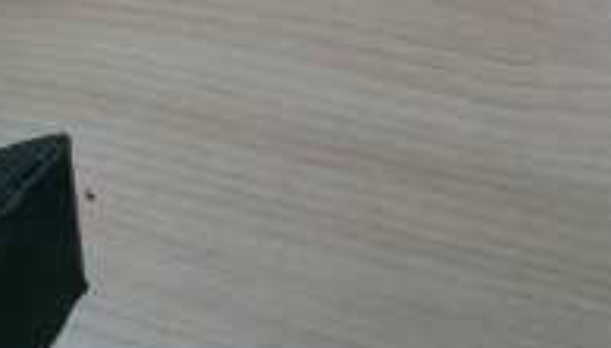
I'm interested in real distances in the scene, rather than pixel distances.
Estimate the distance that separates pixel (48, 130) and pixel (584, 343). I get 0.144 m.
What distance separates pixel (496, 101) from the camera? Pixel (496, 101) sits about 0.189 m away.
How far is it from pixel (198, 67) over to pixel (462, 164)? They're about 0.081 m apart.
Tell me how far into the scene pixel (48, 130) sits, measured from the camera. 0.187 m, roughly.
